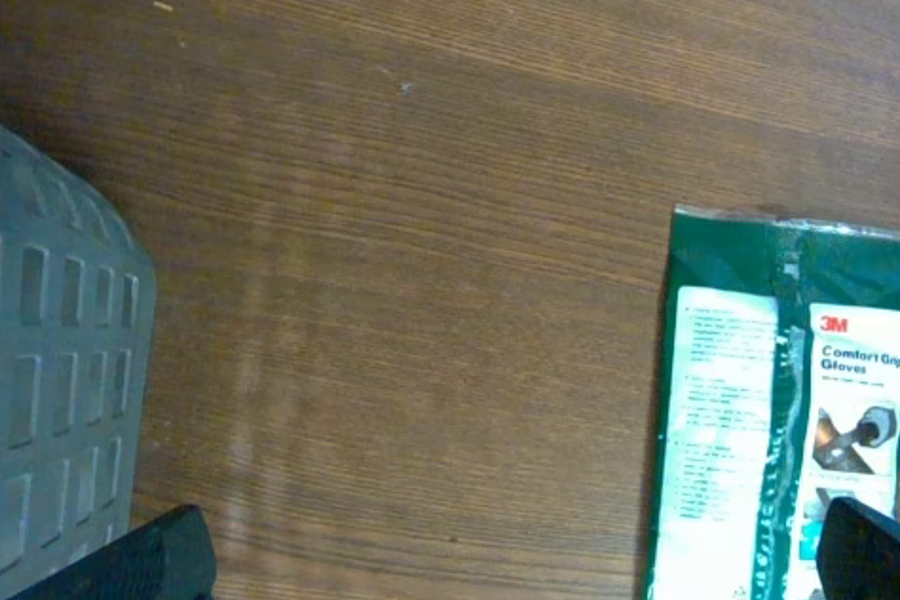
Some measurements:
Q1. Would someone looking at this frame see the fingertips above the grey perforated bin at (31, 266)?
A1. No.

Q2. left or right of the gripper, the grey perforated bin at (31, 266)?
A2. Easy: left.

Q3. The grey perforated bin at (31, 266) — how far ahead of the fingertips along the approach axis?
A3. Roughly 0.114 metres ahead of the tips.

